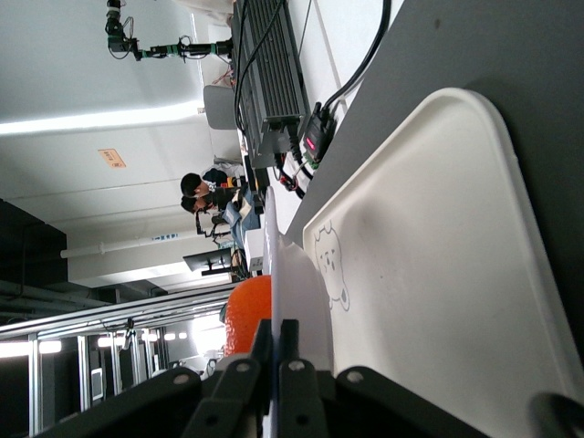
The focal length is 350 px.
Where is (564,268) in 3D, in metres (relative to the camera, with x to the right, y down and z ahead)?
(0.095, 0.017, 0.123)

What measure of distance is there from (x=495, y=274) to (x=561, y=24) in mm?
95

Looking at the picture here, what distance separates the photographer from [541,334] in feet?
0.438

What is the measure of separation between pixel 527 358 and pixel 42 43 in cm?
328.3

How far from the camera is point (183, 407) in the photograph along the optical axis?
106 mm

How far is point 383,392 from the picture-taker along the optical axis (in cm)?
10.2

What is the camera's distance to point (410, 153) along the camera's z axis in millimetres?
207

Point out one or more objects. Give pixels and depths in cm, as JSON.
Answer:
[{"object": "orange", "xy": [249, 309], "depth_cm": 18.4}, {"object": "tray", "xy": [429, 274], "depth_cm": 20.5}]

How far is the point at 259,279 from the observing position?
0.200m

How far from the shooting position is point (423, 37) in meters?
0.182

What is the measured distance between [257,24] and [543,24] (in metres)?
0.401

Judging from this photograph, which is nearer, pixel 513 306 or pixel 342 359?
pixel 513 306

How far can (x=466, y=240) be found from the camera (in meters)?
0.168

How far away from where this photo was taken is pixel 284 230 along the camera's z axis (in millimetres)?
770

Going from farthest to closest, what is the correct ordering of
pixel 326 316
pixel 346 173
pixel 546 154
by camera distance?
pixel 346 173 → pixel 326 316 → pixel 546 154

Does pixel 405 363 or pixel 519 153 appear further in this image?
pixel 405 363

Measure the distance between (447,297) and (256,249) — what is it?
948mm

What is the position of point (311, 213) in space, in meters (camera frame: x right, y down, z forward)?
(0.022, -0.009, 0.474)
